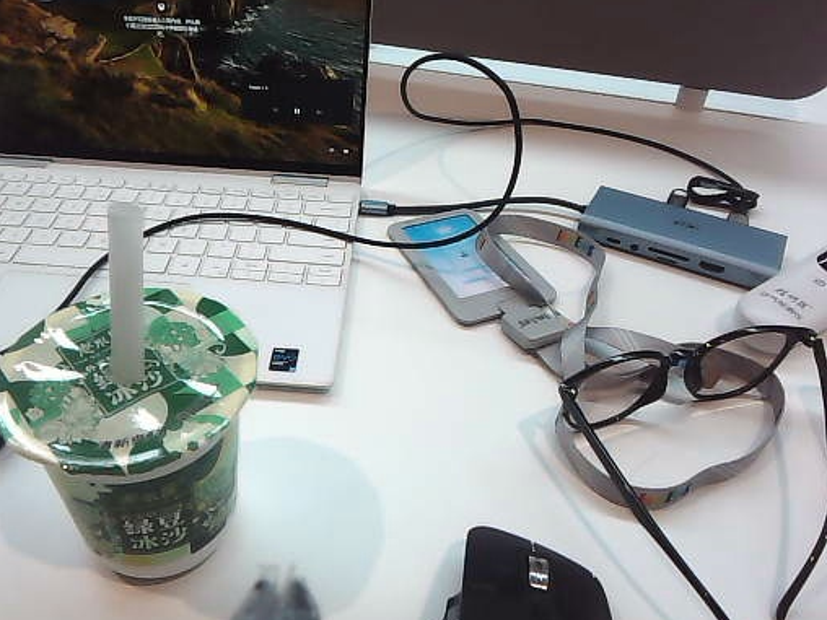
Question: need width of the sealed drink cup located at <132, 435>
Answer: My estimate is 84 millimetres.

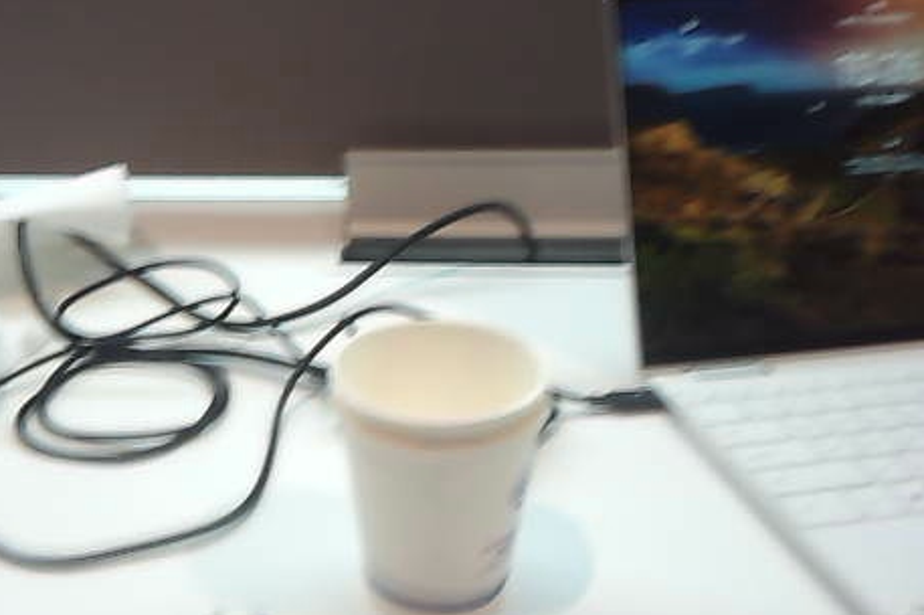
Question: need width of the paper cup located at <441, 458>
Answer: My estimate is 64 millimetres.

